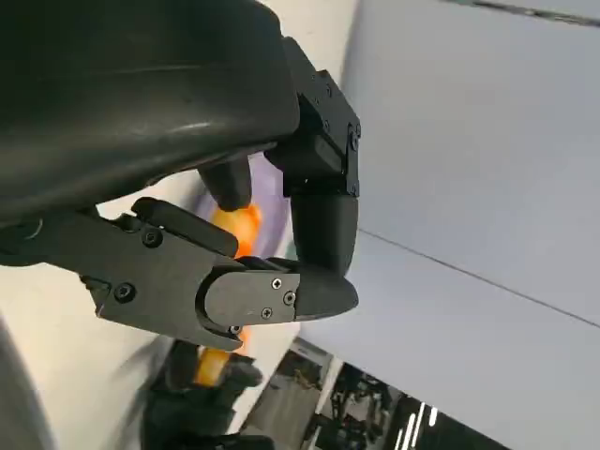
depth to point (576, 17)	42.7 cm.
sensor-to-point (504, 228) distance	56.6 cm.
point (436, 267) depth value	65.8 cm.
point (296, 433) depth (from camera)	323.4 cm.
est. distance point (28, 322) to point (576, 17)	60.6 cm.
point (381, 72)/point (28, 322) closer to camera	Point (28, 322).
